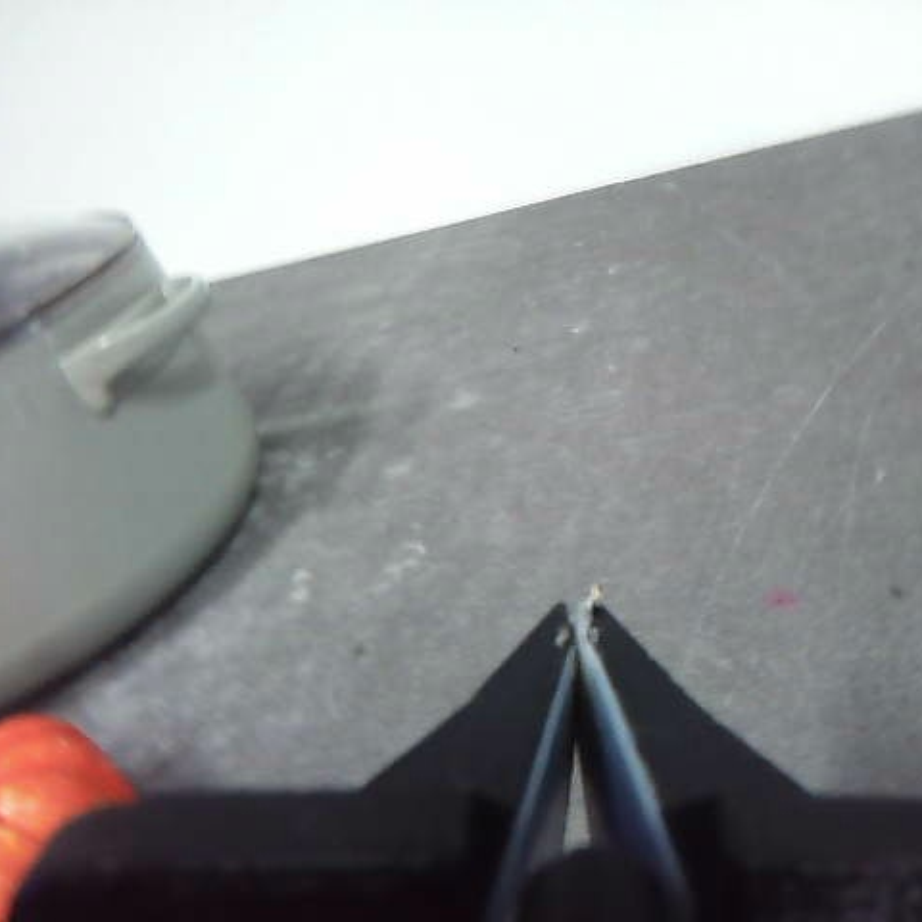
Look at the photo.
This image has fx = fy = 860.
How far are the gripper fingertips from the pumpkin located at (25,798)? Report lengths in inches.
My estimate: 7.9 in.
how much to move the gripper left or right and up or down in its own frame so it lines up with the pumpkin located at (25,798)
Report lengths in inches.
Move 6.1 in left and 4.1 in down.
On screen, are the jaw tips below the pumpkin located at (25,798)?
No.
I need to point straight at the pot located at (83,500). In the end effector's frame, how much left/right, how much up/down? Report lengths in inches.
It's 7.5 in left and 2.5 in down.
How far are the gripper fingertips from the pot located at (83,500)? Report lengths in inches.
My estimate: 10.9 in.
